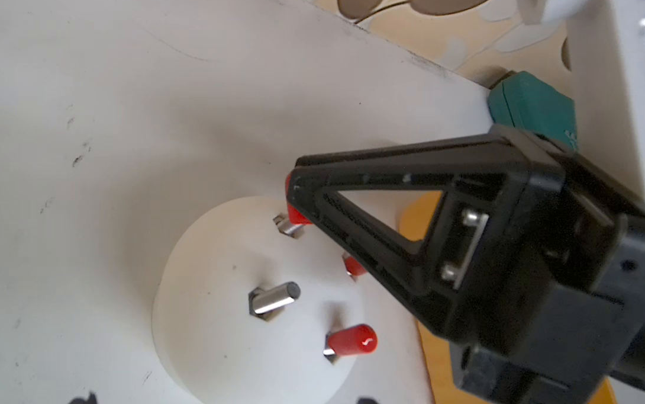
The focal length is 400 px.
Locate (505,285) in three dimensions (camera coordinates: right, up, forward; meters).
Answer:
(0.062, -0.028, 0.163)

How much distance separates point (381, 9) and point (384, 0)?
0.041 feet

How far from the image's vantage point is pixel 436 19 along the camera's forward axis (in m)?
0.58

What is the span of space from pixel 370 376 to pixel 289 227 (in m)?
0.20

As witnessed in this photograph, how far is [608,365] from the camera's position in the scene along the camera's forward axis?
5.57 inches

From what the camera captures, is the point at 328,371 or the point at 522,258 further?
the point at 328,371

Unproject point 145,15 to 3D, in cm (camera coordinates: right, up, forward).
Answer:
(-16.1, 16.0, 33.1)

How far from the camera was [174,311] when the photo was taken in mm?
181

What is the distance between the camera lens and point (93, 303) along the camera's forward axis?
225mm

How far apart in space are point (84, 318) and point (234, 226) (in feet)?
0.39

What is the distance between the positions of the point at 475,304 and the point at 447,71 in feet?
1.72

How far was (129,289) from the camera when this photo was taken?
241mm

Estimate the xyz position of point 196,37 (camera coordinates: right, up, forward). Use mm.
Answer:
(-121, 147, 358)

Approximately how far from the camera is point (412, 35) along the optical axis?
23.66 inches

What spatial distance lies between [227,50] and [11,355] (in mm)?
302

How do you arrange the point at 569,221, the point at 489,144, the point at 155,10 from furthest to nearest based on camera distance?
the point at 155,10 > the point at 489,144 > the point at 569,221

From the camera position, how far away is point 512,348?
14.6 cm

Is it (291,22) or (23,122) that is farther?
(291,22)

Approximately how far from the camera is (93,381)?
8.30 inches

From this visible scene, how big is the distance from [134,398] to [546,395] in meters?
0.20

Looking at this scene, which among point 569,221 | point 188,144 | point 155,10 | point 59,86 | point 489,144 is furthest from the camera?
point 155,10

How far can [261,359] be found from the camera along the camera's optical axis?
0.18 metres

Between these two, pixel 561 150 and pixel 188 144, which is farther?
pixel 188 144
